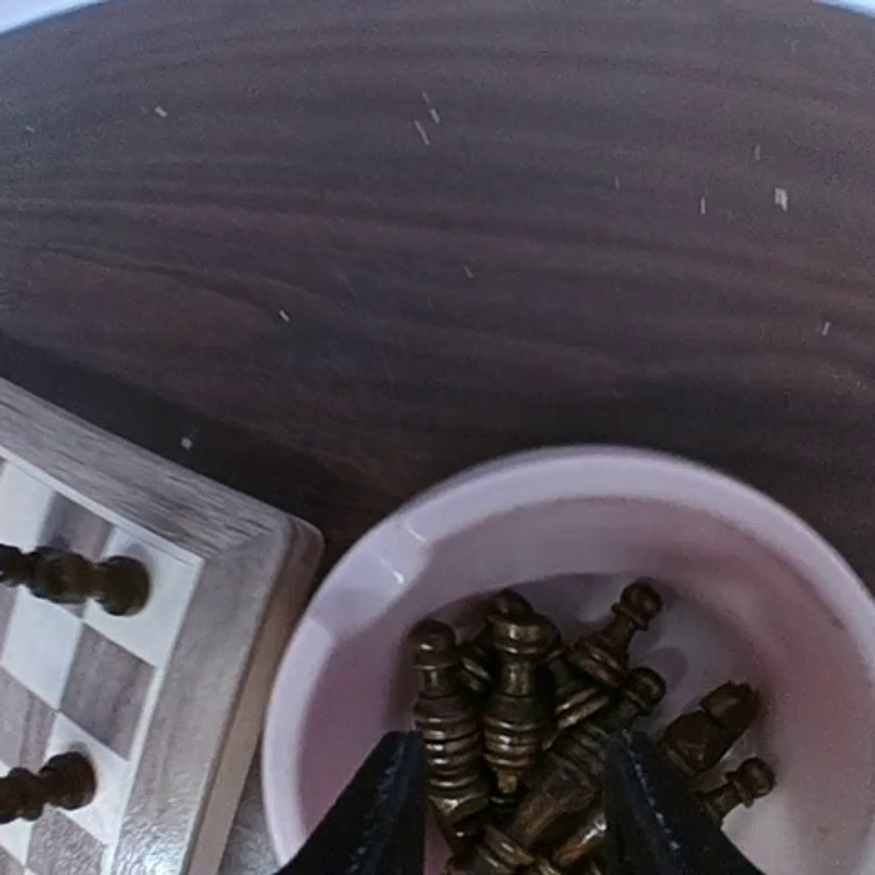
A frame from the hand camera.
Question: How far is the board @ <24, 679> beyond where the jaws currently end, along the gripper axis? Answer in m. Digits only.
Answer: 0.035

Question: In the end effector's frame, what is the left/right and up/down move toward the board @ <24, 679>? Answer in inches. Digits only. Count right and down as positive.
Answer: (-5.9, 1.5)

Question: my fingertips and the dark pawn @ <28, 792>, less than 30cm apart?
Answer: yes

